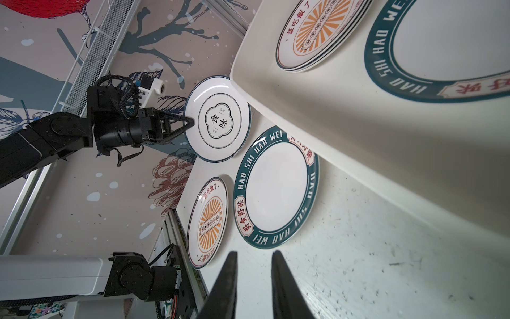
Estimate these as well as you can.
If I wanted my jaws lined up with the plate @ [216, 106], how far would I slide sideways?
left by 80 mm

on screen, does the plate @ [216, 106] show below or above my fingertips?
above

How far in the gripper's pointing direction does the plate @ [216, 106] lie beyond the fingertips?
354 mm

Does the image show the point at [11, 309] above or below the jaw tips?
below

